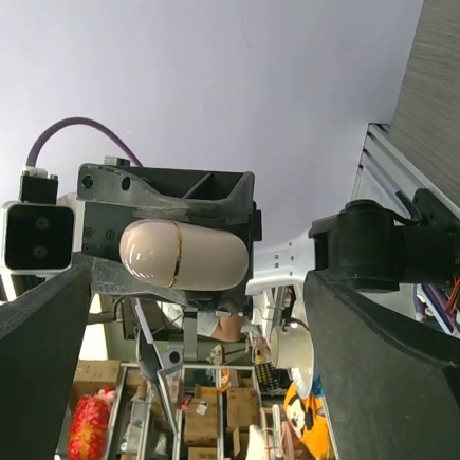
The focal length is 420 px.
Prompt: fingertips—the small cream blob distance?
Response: 2.0 centimeters

